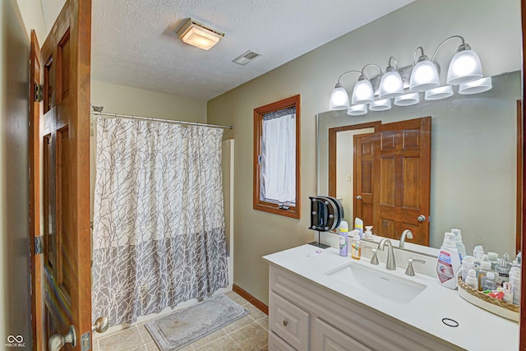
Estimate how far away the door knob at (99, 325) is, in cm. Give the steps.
Edge pixels: (101, 316), (100, 333)
Real size ≈ 5.7 cm
Apparent size = √((101 − 100)² + (333 − 316)²) = 17 px
Focal length ≈ 250 px
Distance = focal length × real size ÷ apparent size = 250 × 5.7 ÷ 17 = 83.8 cm
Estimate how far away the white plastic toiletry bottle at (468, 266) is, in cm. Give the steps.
Edge pixels: (469, 255), (464, 280)
Real size ≈ 11.8 cm
Apparent size = √((469 − 464)² + (280 − 255)²) = 25 px
Distance = focal length × real size ÷ apparent size = 250 × 11.8 ÷ 25 = 118.0 cm
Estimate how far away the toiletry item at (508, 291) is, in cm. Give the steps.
Edge pixels: (507, 282), (508, 302)
Real size ≈ 8.5 cm
Apparent size = √((508 − 507)² + (302 − 282)²) = 20 px
Distance = focal length × real size ÷ apparent size = 250 × 8.5 ÷ 20 = 106.2 cm
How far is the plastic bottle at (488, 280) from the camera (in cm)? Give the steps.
Edge pixels: (488, 271), (488, 290)
Real size ≈ 8.3 cm
Apparent size = 290 − 271 = 19 px
Distance = focal length × real size ÷ apparent size = 250 × 8.3 ÷ 19 = 109.2 cm
